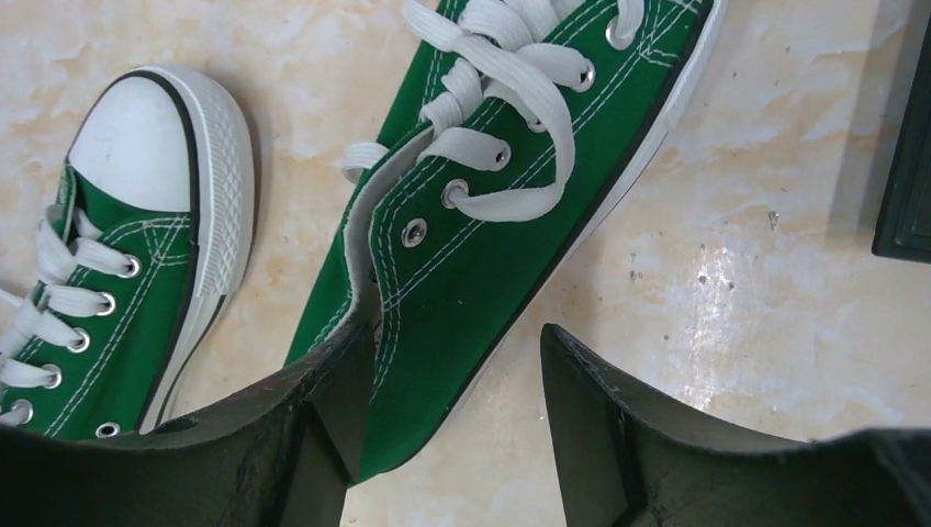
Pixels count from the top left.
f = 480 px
> what's the x/y/z offset of the shoe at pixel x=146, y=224 from the fingertips in millimetres? camera axes: x forward, y right, z up
(39, -124, 37)
